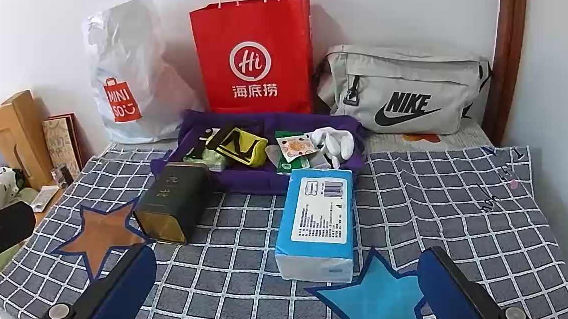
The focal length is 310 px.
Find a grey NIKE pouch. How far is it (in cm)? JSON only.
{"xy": [424, 88], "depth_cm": 57.2}
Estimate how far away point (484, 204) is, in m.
0.430
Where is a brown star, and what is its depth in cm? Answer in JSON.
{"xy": [105, 232], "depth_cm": 44.2}
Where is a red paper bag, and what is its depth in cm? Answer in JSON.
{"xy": [255, 45], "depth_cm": 57.8}
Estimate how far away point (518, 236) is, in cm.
36.2
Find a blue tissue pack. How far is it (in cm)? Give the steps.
Pixel: (315, 234)
Opposite edges: (280, 224), (352, 226)
Apparent span = sqrt((352 - 280)^2 + (226 - 224)^2) = 72 px
Physical span ≈ 8.8 cm
Distance = focal length * physical span / apparent span = 310 * 8.8 / 72 = 37.9 cm
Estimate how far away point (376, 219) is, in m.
0.437
